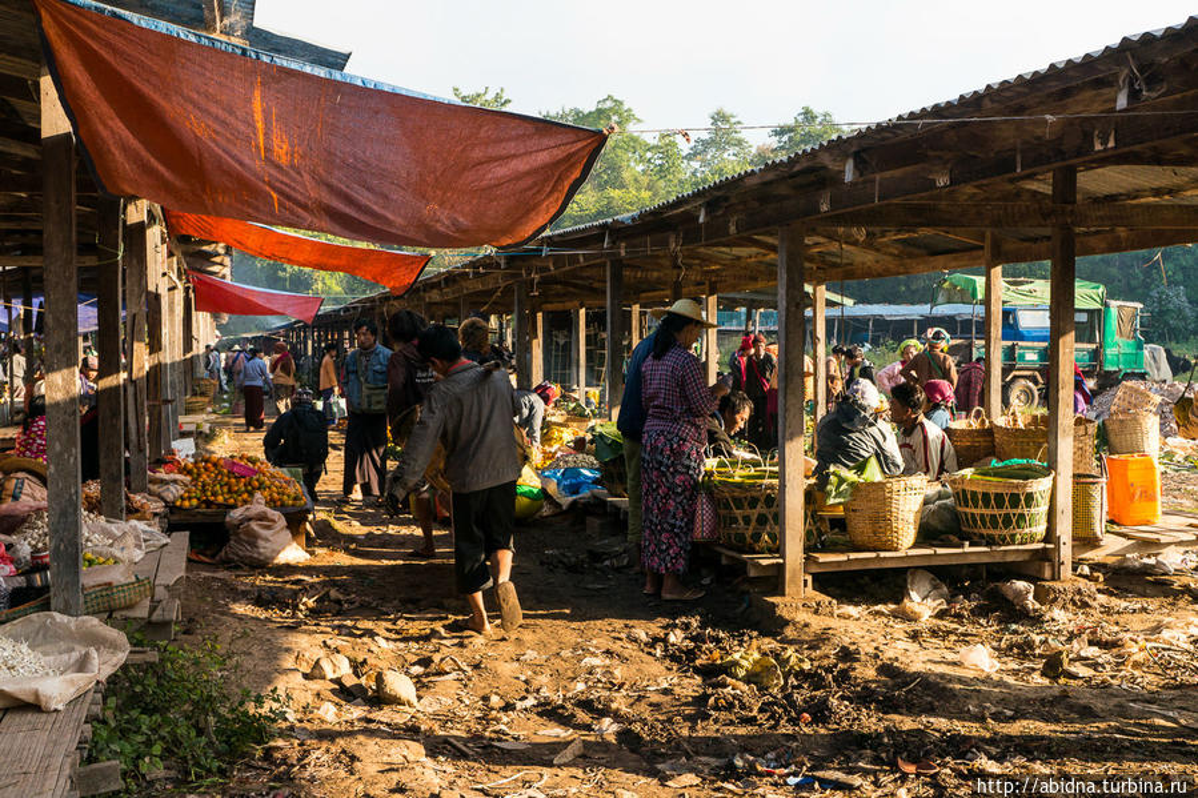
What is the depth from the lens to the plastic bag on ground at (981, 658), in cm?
536.3
